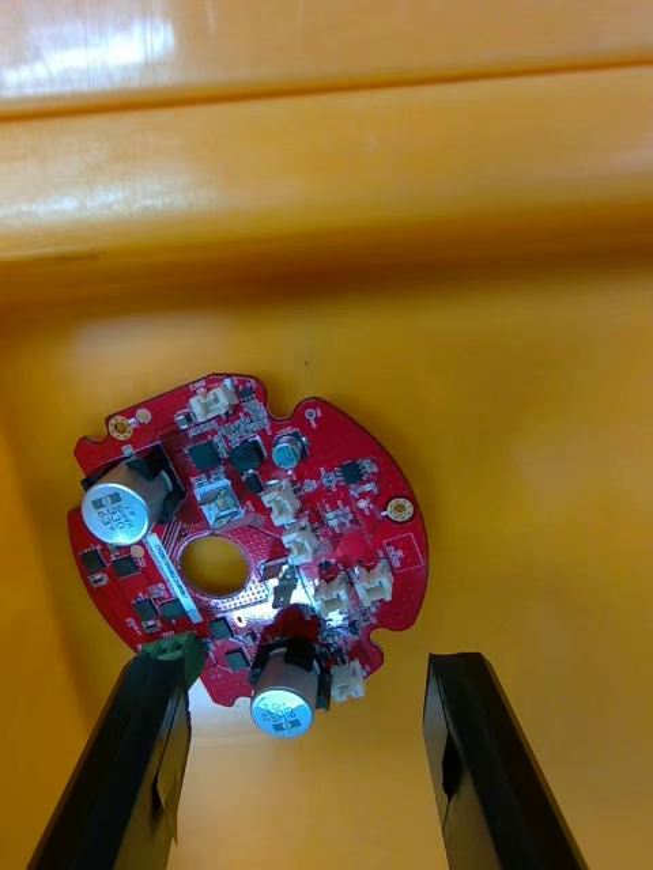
<question>distance camera the circuit board
A) 13.3 cm
B) 39.2 cm
C) 22.9 cm</question>
<answer>A) 13.3 cm</answer>
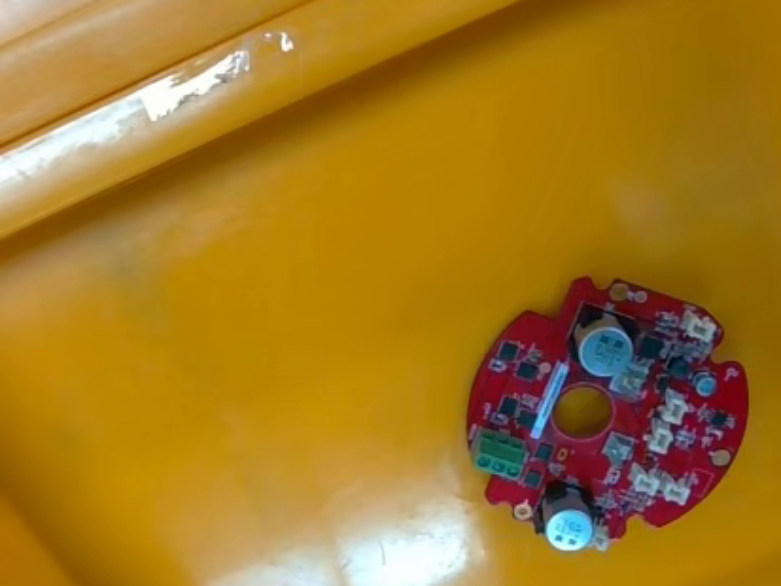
<question>distance camera the circuit board
A) 11.7 cm
B) 24.7 cm
C) 17.0 cm</question>
<answer>B) 24.7 cm</answer>
